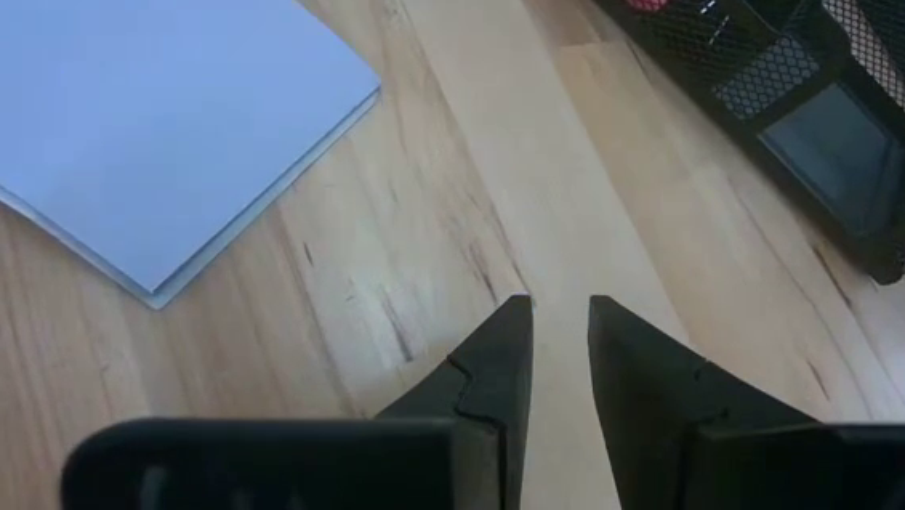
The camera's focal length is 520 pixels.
**Question:** In the gripper's own coordinates, how far up or down is the organizer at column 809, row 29 from its approach axis?
**Answer:** 5.6 centimetres up

**Question:** how far ahead of the gripper tips is the organizer along its axis
**Answer:** Approximately 8.3 centimetres

**Question:** is the organizer more right than the gripper fingers
Return a boolean.
**Answer:** True

